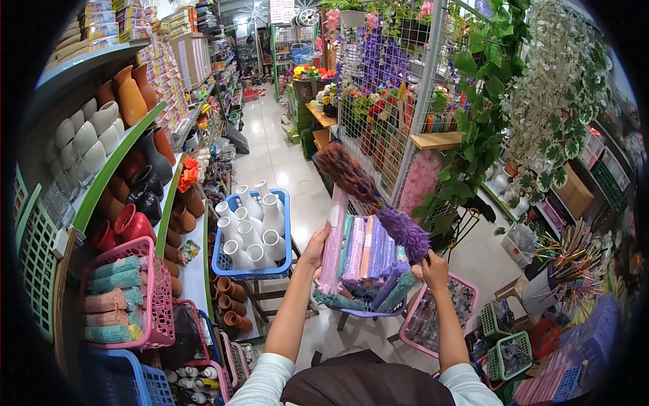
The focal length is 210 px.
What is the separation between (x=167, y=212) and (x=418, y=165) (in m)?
1.091

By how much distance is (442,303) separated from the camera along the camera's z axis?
42.7 centimetres

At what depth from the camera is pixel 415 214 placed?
3.237 feet

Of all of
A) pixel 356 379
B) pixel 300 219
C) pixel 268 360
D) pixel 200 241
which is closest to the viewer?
pixel 356 379

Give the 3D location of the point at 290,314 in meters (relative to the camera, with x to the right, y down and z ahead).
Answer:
(-0.091, 0.239, 0.400)

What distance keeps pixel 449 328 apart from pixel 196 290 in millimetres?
1073

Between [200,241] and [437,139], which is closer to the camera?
[437,139]

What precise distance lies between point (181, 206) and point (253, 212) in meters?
0.532

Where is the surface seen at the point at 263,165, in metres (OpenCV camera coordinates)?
(-0.837, -0.472, 2.407)

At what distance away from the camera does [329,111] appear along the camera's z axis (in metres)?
1.747

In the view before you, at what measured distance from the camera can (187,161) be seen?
0.932 meters

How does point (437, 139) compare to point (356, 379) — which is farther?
point (437, 139)

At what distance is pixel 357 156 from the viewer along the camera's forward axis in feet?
4.653

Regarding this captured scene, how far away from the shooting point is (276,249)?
2.487 feet

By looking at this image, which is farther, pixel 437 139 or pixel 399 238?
pixel 437 139

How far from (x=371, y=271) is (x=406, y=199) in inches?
16.10

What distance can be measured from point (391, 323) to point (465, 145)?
1.200 meters

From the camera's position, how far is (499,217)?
1.842 metres

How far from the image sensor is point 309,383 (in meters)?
0.225

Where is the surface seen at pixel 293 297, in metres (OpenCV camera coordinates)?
(-0.088, 0.206, 0.424)

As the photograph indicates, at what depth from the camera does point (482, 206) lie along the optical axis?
6.384 feet

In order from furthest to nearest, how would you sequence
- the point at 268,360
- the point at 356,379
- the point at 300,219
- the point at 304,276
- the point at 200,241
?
the point at 300,219 → the point at 200,241 → the point at 304,276 → the point at 268,360 → the point at 356,379

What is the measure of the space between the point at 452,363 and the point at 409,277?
306 millimetres
